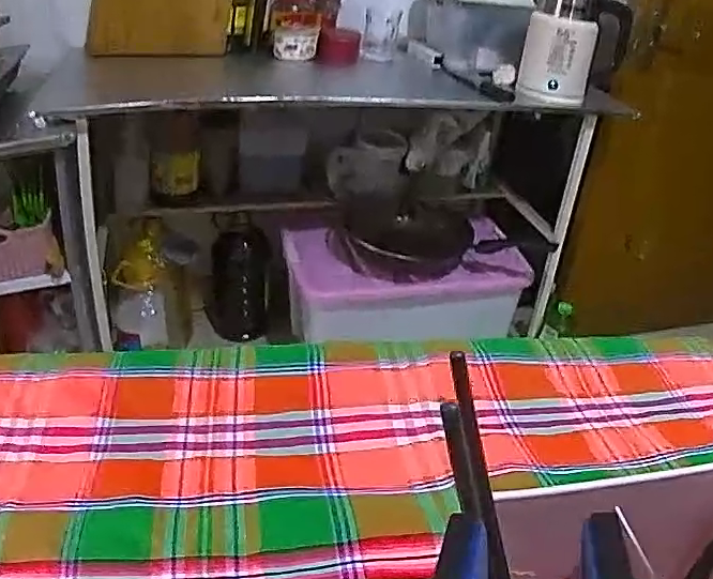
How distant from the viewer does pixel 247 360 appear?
533 mm

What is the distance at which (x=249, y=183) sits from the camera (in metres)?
1.532

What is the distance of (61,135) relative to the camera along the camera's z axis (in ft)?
3.344

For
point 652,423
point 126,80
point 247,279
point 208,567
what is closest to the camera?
point 208,567

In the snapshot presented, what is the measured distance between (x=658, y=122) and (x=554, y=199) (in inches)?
13.39

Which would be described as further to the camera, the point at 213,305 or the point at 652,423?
the point at 213,305

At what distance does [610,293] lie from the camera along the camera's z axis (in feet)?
5.688

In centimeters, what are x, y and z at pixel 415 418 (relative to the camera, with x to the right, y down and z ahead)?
(4.3, 9.5, 47.7)

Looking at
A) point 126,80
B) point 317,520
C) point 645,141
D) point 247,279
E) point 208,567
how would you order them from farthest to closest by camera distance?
point 247,279
point 645,141
point 126,80
point 317,520
point 208,567

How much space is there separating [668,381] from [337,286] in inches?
36.07

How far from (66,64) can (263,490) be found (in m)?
1.235

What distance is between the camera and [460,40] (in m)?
1.412

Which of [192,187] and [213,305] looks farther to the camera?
[213,305]

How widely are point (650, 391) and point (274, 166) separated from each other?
1.162 meters

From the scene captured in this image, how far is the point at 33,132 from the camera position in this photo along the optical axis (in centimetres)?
101.2

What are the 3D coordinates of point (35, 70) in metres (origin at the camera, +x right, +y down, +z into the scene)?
(-0.768, -0.506, 1.335)

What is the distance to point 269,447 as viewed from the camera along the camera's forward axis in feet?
1.463

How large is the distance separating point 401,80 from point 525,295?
24.07 inches

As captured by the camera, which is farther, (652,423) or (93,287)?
(93,287)

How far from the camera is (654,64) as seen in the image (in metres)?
1.375

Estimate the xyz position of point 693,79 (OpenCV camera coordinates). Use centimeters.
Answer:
(79.8, -54.8, 142.5)

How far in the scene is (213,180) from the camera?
4.978 feet

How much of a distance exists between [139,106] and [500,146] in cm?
103.1
